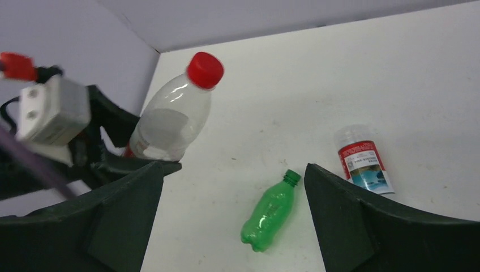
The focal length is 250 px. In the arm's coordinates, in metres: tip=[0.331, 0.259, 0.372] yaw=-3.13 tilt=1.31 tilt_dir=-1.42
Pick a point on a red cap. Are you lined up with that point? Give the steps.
Red cap: at (205, 67)
Where the gripper would land, going straight down: (331, 215)
Offset right in the image ≈ -0.033 m
Offset up in the image ≈ 0.092 m
Image right, in the arm's axes = (cos(yaw), sin(yaw)) = (cos(-3.13), sin(-3.13)) = (-1.000, -0.012)
Image up, in the arm's axes = (-sin(yaw), cos(yaw)) = (0.012, -1.000)
Move = offset right × image right + offset up × image up = -0.033 × (-1.000, -0.012) + 0.092 × (0.012, -1.000) = (0.034, -0.092) m
New position = tip + move = (0.331, 0.259) + (0.034, -0.092) = (0.365, 0.167) m
Length of the move = √(0.034² + (-0.092)²) = 0.098 m
Lined up (within 0.02 m)? 0.098 ≥ 0.02, so no
